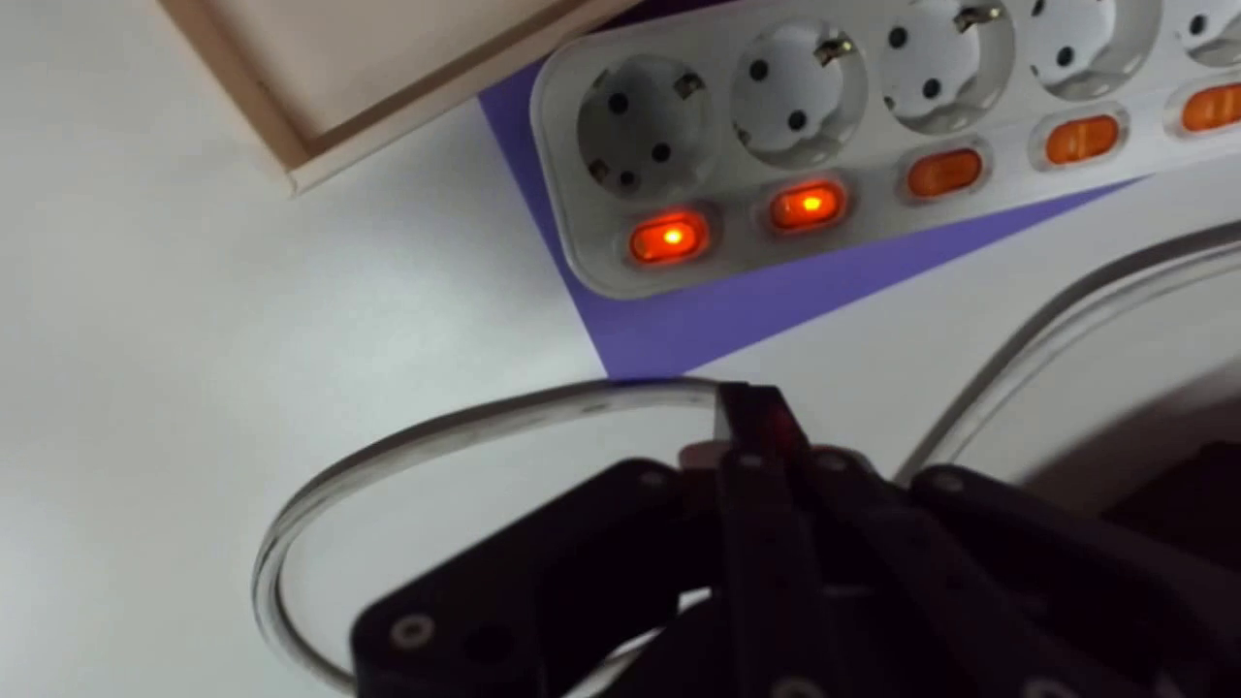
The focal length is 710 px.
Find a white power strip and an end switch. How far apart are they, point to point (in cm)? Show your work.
White power strip: at (722, 170), depth ≈ 20.0 cm
End switch: at (669, 237), depth ≈ 20.5 cm
Offset across the image ≈ 2.3 cm
Depth offset = 20.5 − 20.0 = 0.5 cm
Distance = √(offset across the image² + depth offset²) = √(2.3² + 0.5²) = 2.4 cm
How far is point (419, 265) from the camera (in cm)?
23.9
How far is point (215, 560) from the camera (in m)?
0.27
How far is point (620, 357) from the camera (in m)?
0.26
